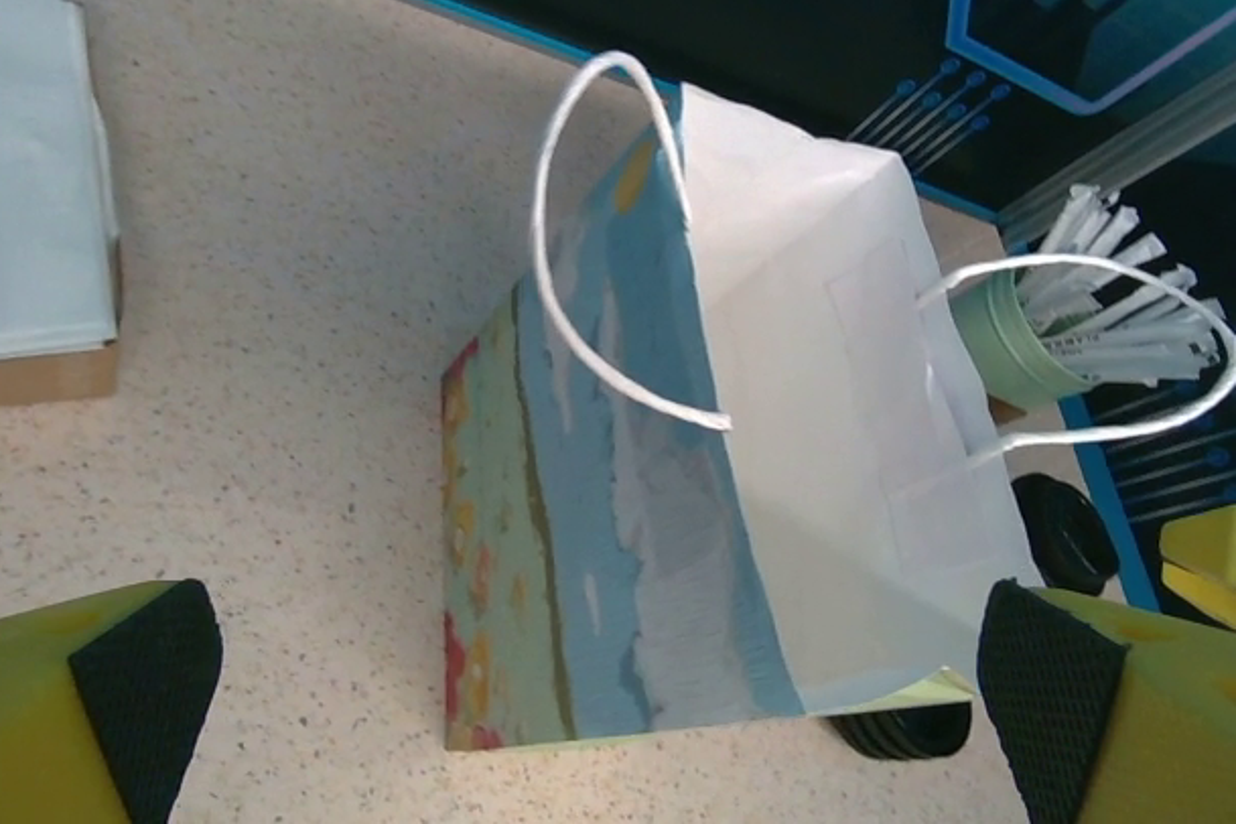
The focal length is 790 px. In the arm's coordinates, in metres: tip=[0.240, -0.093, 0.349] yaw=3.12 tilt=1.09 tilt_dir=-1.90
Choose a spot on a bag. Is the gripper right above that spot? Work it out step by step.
Bag: pixel (660, 569)
Where the gripper would land: (221, 750)
Offset right in the picture ≈ 0.090 m
Offset up in the picture ≈ 0.045 m
Picture right, in the arm's axes = (cos(yaw), sin(yaw)) = (cos(3.12), sin(3.12)) = (-1.000, 0.022)
Picture up, in the arm's axes = (-sin(yaw), cos(yaw)) = (-0.022, -1.000)
Move = offset right · picture right + offset up · picture up = 0.090 · (-1.000, 0.022) + 0.045 · (-0.022, -1.000) = (-0.091, -0.043) m
Target = tip + move = (0.240, -0.093) + (-0.091, -0.043) = (0.149, -0.136) m
Distance to move = √((-0.091)² + (-0.043)²) = 0.101 m
Lined up (within 0.02 m)? 0.101 ≥ 0.02, so no
